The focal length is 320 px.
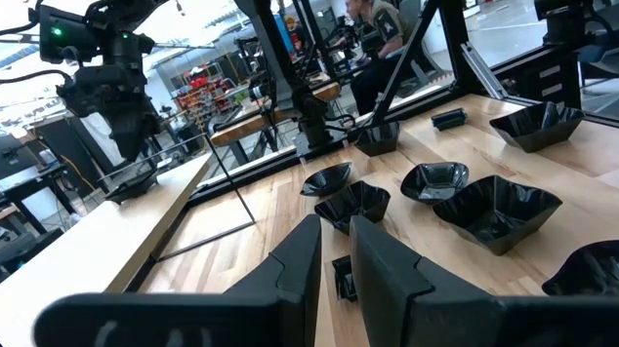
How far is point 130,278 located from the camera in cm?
24.7

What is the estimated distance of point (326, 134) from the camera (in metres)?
0.756

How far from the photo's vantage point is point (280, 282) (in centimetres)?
6.1

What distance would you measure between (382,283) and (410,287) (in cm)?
1.3

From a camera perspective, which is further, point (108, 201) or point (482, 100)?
point (482, 100)

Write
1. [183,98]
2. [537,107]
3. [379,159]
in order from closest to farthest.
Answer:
[537,107]
[379,159]
[183,98]

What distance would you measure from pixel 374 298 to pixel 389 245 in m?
0.014

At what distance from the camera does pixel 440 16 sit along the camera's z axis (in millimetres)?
711

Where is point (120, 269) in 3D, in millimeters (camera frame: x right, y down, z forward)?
(-146, 74, 242)

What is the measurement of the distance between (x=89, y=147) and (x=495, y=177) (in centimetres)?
330.9

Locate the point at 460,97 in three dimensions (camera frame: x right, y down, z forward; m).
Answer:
(0.351, -0.176, 0.732)

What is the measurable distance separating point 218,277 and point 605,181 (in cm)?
48.1

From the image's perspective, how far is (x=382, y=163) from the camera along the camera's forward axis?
580 mm

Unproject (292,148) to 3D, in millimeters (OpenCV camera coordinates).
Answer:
(-44, -64, 821)

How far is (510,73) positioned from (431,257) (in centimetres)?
63.7

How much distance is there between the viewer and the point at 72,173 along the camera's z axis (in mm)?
3015

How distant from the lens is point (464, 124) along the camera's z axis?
59.4cm

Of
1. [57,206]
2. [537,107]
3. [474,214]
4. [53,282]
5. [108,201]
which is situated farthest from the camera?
[57,206]

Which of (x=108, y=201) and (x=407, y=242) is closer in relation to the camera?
(x=407, y=242)

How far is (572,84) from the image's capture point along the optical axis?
0.785 metres

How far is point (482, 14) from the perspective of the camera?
337.4 centimetres

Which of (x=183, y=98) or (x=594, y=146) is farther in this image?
(x=183, y=98)

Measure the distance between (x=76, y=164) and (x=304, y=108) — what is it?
3.038m
